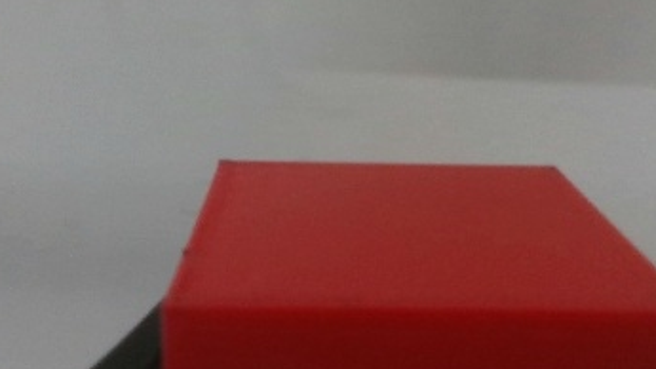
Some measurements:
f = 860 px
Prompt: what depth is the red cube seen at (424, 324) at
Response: 9.7 cm, roughly.

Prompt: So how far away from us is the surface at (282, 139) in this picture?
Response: 19.1 cm or so.

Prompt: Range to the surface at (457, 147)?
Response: It's roughly 19.1 cm from the lens.

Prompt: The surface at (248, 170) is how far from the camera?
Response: The camera is 15.5 cm from the surface at (248, 170).

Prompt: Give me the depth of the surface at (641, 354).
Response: Around 9.8 cm.

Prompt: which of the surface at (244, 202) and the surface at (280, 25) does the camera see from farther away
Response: I think the surface at (280, 25).

